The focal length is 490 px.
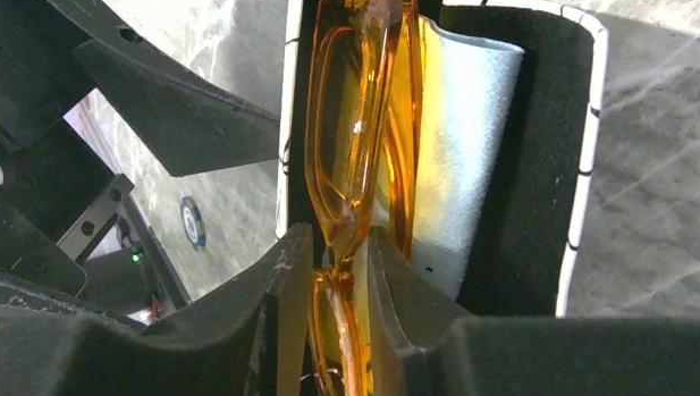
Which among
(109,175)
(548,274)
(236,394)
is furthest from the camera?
(109,175)

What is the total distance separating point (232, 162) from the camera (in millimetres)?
211

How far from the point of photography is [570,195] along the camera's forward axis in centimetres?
9.6

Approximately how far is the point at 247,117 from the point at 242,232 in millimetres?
107

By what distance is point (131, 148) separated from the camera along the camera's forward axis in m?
0.466

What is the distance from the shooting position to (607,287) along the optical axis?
10.7cm

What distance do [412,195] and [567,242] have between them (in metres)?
0.041

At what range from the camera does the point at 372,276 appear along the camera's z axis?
112 mm

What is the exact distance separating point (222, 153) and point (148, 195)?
0.910 ft

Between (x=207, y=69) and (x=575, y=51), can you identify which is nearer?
(x=575, y=51)

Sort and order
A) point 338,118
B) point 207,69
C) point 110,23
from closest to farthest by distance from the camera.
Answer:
point 338,118
point 110,23
point 207,69

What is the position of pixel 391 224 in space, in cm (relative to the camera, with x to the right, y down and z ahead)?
(1.1, 0.7, 13.3)

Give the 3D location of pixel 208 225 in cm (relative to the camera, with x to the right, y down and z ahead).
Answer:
(-9.4, 1.8, 32.8)

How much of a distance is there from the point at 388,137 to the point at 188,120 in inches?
4.20

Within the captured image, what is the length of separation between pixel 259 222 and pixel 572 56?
0.630 ft

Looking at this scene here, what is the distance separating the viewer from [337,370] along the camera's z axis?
0.152 metres

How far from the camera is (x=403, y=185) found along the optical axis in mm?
126

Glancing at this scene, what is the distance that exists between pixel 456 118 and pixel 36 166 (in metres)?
0.175

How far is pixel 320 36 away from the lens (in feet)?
0.407

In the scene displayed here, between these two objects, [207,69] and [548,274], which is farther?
[207,69]

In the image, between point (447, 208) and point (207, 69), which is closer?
point (447, 208)

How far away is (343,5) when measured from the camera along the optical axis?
11.9cm

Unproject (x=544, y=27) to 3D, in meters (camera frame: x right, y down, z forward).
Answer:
(0.038, -0.034, 0.095)
